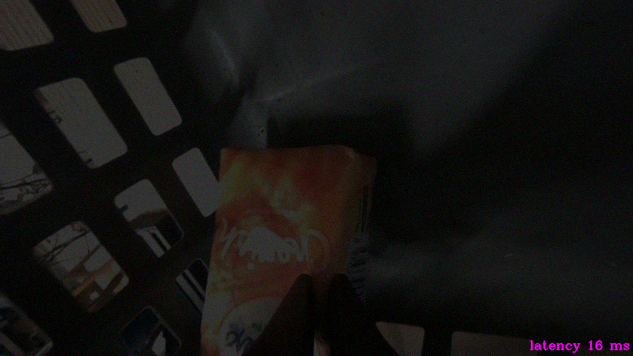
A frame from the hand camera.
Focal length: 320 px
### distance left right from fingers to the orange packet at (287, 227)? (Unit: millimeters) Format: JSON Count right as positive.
{"right_mm": -8}

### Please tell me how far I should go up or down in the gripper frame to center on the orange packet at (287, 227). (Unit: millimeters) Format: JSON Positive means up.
{"up_mm": 18}

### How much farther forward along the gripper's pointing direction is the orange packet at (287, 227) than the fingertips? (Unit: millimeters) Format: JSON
{"answer_mm": 6}

